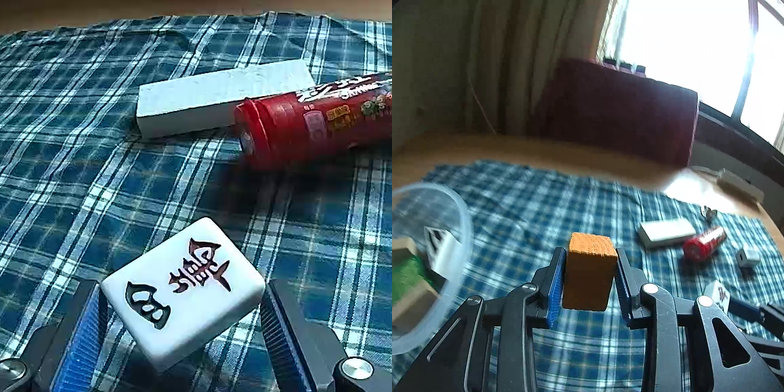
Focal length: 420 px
Give me the depth of the surface at (384,87). [centimeters] ~16.1 centimeters.
hey which is further back, the surface at (100,36) or the white box near (219,105) The surface at (100,36).
How much further from the camera does the surface at (79,136) appear to be than the surface at (359,242) (centimeters)? ~7.3 centimeters.
Along the viewing direction, how far away is the surface at (217,127) (centimeters)? ~20.6 centimeters.
What is the depth value of the surface at (54,159) (centimeters)? ~21.7 centimeters.
For the log: distance between the white box near (219,105) and the surface at (359,242) (centimeters)? ~9.3 centimeters.
Compute the depth of the surface at (54,270) in camera coordinates. [centimeters] ~16.8 centimeters.
Distance of the surface at (217,127) relative to the surface at (79,136) (centimeters)? ~7.7 centimeters.
